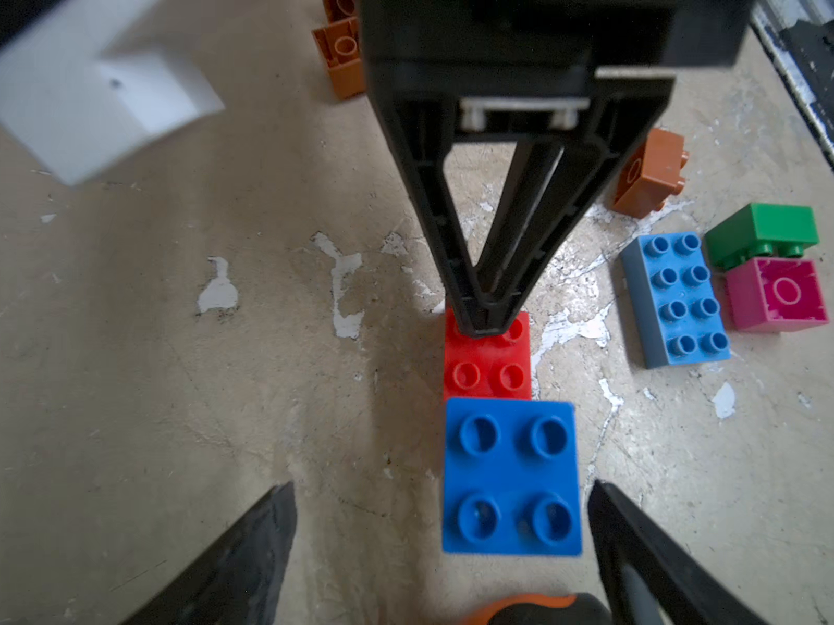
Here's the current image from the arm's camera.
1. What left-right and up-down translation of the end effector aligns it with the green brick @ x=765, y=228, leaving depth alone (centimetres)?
right 15.8cm; up 4.2cm
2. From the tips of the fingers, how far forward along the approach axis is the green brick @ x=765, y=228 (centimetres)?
roughly 10.9cm
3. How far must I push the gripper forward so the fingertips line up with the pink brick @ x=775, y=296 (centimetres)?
roughly 9.6cm
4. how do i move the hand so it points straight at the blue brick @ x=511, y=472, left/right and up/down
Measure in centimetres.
right 1.5cm; up 1.7cm
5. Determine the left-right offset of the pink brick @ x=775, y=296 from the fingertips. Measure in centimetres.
right 16.4cm
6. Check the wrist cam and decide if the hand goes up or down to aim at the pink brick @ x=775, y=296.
up
